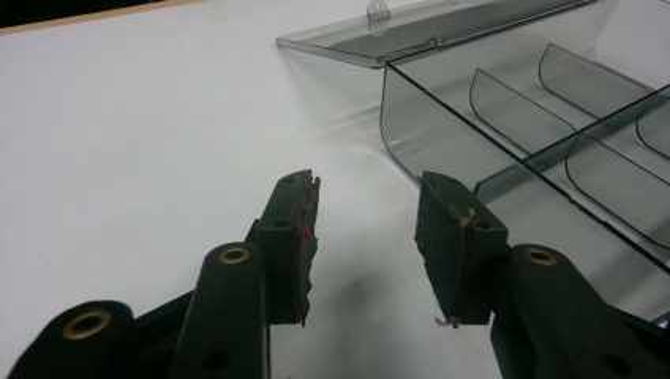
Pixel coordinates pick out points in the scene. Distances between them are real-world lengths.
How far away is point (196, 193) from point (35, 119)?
0.385ft

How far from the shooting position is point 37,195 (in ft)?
0.505

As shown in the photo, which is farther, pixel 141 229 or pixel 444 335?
pixel 141 229

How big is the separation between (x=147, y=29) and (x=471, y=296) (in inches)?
11.68

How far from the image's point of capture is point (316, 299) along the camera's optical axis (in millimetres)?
123

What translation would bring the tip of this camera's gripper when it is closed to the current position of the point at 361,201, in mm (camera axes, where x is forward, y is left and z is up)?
(41, -2, -3)

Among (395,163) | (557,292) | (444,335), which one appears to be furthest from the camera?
(395,163)

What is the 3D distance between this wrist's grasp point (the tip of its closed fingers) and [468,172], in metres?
0.042

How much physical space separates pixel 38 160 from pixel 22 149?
15 mm

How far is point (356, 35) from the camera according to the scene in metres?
0.259

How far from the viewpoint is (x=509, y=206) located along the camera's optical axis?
11.4 cm

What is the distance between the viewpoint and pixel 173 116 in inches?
7.58

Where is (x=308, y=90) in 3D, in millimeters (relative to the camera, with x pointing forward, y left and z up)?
(210, 16, 61)

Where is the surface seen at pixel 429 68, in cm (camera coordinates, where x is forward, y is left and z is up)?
(15.9, -4.4, 5.6)

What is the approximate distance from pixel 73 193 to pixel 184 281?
0.250ft

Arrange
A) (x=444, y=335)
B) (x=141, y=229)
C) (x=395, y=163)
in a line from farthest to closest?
1. (x=395, y=163)
2. (x=141, y=229)
3. (x=444, y=335)

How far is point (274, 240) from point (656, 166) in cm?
19.4

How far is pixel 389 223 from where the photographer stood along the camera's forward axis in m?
0.145

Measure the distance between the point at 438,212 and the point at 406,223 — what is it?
62mm

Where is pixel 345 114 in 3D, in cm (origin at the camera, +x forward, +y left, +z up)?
(19.4, -0.6, 4.3)

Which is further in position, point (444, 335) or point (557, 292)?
point (444, 335)

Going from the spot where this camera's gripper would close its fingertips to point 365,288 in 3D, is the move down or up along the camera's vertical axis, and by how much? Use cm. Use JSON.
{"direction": "down", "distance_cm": 3.4}

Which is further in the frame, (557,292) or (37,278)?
(37,278)

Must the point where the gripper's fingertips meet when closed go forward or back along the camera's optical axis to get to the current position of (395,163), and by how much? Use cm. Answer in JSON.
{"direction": "forward", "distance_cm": 5.6}

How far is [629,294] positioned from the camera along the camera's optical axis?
9.0 centimetres

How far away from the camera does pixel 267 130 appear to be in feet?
0.606

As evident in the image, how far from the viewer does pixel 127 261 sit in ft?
0.435
